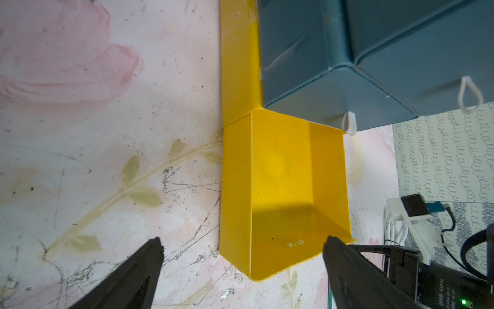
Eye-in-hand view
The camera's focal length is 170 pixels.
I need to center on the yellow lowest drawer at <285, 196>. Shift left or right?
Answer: Should be right.
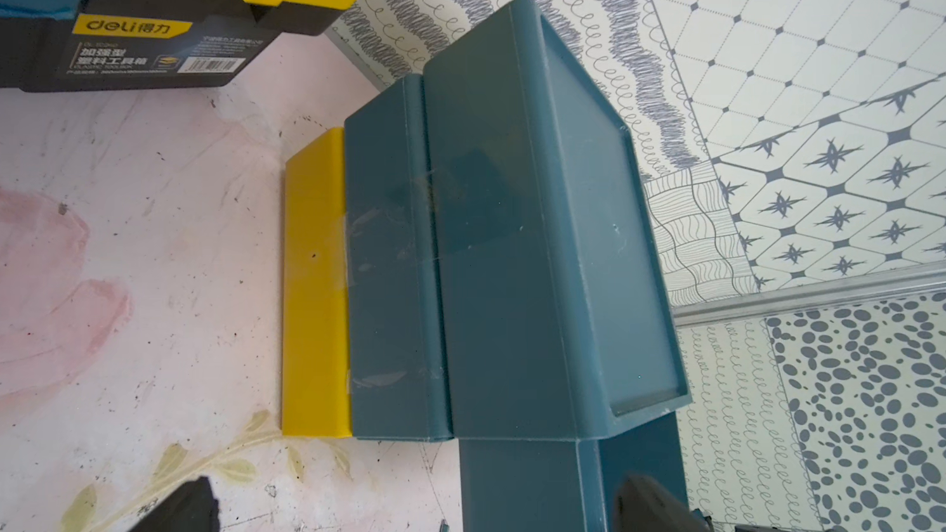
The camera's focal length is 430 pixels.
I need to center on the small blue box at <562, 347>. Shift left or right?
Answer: Should be right.
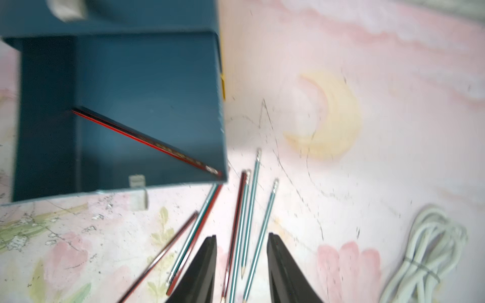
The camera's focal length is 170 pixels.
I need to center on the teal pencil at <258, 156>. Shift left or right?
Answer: Should be right.
